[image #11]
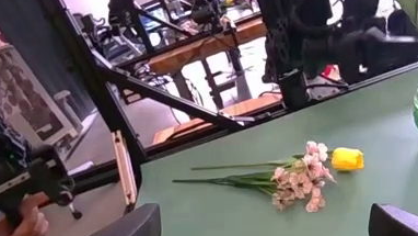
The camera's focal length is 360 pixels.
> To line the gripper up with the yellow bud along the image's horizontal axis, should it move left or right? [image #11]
right
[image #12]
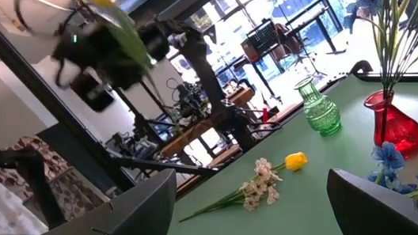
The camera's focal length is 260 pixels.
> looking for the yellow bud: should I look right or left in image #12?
right
